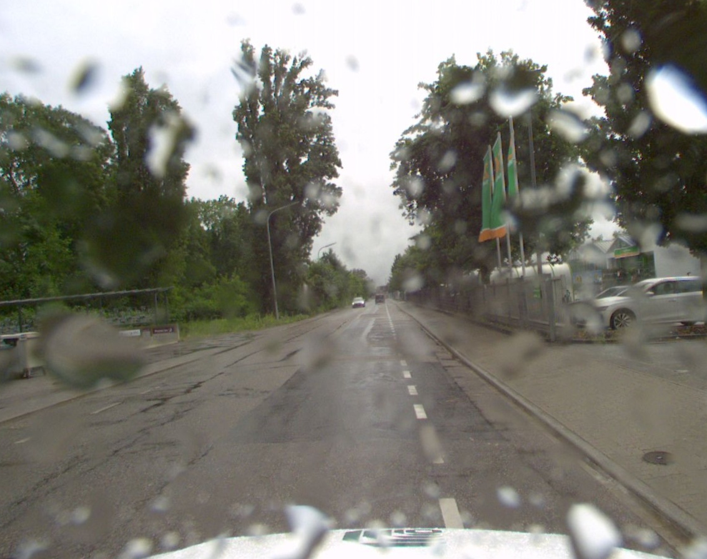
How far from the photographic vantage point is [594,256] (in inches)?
2718

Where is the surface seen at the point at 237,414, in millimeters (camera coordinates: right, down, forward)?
(-1568, 1833, 8363)

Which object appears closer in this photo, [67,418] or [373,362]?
[67,418]

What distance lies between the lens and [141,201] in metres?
65.7

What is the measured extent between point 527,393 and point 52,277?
54.3m

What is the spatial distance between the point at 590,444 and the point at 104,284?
190 feet

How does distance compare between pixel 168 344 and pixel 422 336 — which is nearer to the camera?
pixel 422 336

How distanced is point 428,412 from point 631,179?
33.5 feet

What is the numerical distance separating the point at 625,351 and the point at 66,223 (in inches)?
2184

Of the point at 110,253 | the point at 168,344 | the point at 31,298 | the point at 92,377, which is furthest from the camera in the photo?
the point at 110,253

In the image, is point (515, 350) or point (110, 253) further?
point (110, 253)

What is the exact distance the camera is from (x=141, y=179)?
6492 cm

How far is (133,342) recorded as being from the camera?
1330 inches

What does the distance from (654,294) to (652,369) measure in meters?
8.05

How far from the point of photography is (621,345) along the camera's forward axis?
13.5 m

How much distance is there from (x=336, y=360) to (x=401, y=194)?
16.9 meters

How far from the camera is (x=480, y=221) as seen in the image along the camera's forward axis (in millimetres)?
28088

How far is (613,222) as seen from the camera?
16.1 meters

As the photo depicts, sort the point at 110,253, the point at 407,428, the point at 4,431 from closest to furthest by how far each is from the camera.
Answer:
the point at 407,428 < the point at 4,431 < the point at 110,253

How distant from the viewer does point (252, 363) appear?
16094 millimetres

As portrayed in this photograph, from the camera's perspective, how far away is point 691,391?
7365 millimetres

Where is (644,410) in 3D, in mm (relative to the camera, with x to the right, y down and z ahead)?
(3363, 1491, 6739)

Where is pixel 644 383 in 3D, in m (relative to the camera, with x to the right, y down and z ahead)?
(4.14, 1.45, 8.28)
